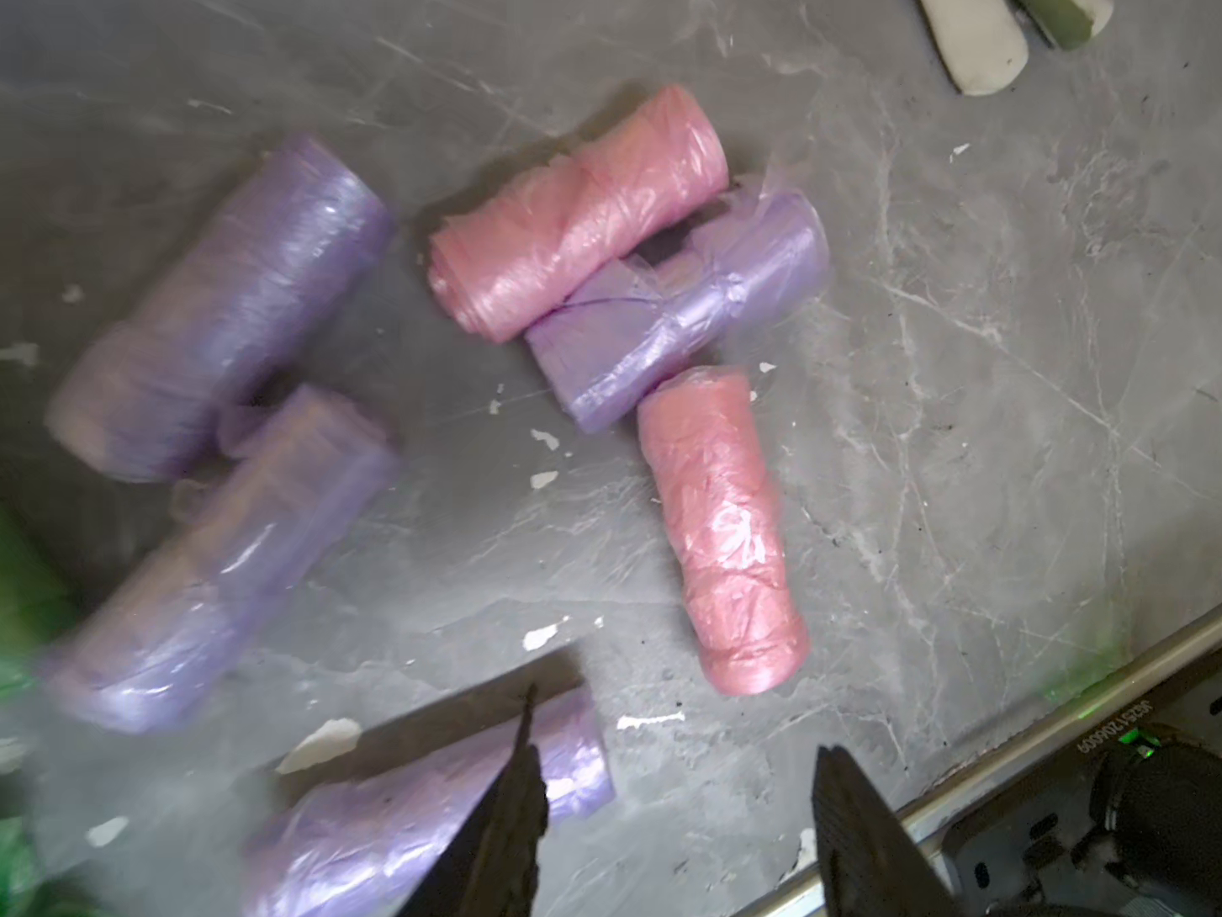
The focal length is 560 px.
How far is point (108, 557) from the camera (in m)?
0.17
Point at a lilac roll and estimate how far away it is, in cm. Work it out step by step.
Location: (681, 311)
Edge pixels: (549, 385), (815, 210)
Apparent span = sqrt((815 - 549)^2 + (385 - 210)^2) = 318 px
Physical span: about 10.5 cm
Depth = focal length * physical span / apparent span = 560 * 10.5 / 318 = 18.5 cm
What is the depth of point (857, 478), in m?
0.24
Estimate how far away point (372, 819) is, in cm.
16.6
